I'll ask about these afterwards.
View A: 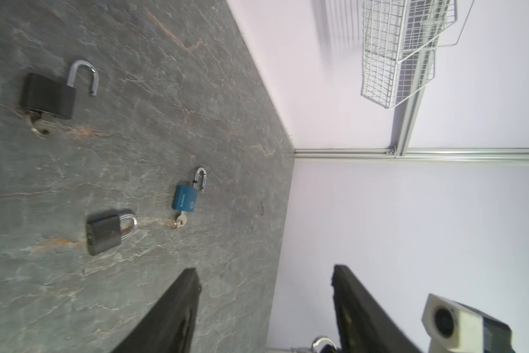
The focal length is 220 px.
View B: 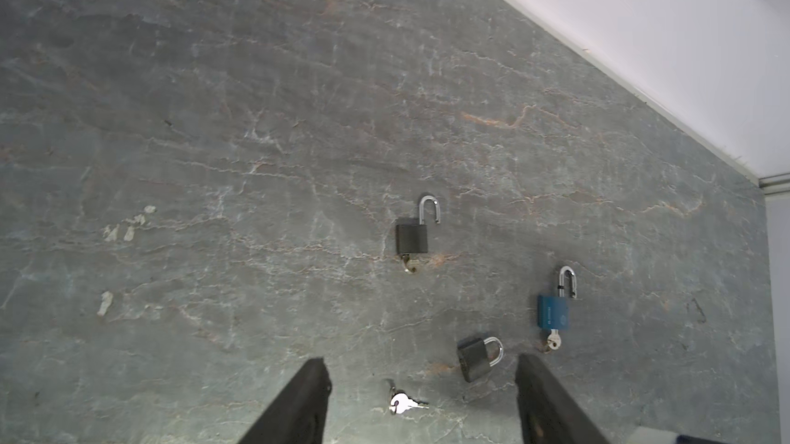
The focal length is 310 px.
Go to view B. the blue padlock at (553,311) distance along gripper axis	207 millimeters
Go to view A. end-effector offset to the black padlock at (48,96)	left 182 millimeters, up 47 millimeters and forward 130 millimeters
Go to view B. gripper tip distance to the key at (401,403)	238 millimeters
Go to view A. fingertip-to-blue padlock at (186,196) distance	262 millimeters
